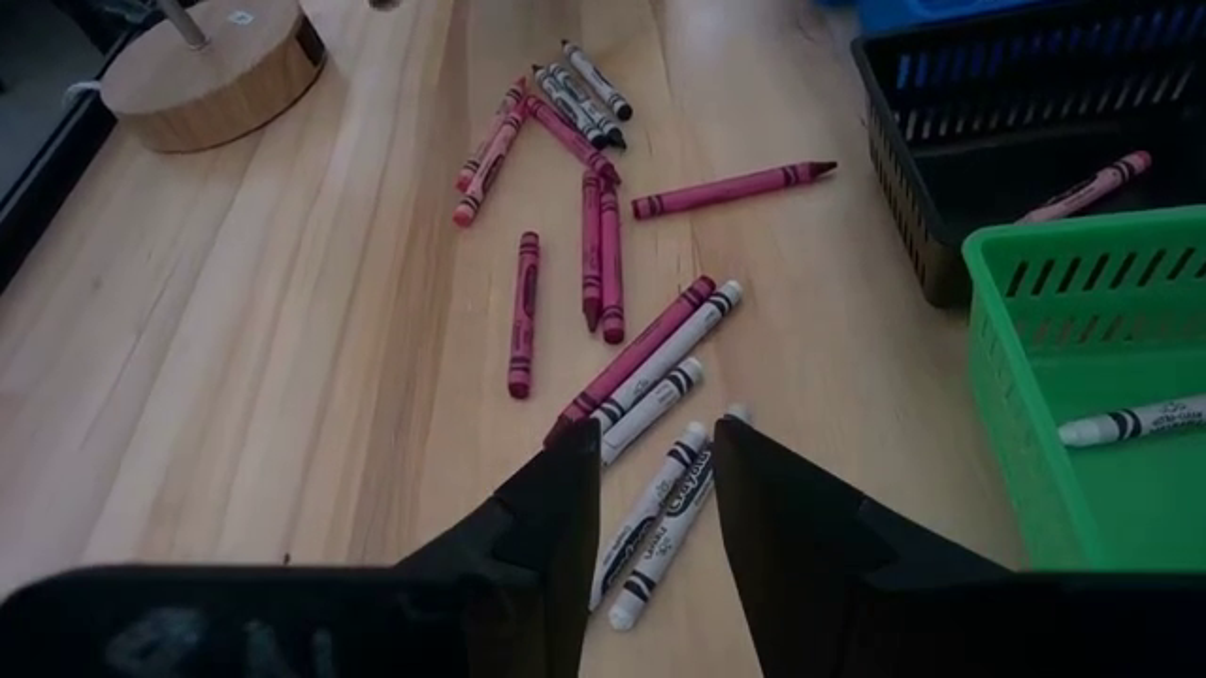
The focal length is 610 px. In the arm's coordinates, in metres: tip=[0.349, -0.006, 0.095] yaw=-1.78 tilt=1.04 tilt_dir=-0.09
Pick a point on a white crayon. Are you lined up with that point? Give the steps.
White crayon: pixel (658, 522)
Spot straight below the gripper: (704, 604)
Error right in the picture ~ -0.012 m
Error up in the picture ~ 0.025 m
Picture right, in the arm's axes = (cos(yaw), sin(yaw)) = (cos(-1.78), sin(-1.78)) = (-0.208, -0.978)
Picture up, in the arm's axes = (-sin(yaw), cos(yaw)) = (0.978, -0.208)
Move = error right * picture right + error up * picture up = -0.012 * (-0.208, -0.978) + 0.025 * (0.978, -0.208) = (0.027, 0.007) m
New position = tip + move = (0.349, -0.006) + (0.027, 0.007) = (0.376, 0.001) m
Distance to move = sqrt(0.027**2 + 0.007**2) = 0.028 m
Lined up (within 0.02 m)? 0.028 >= 0.02, so no
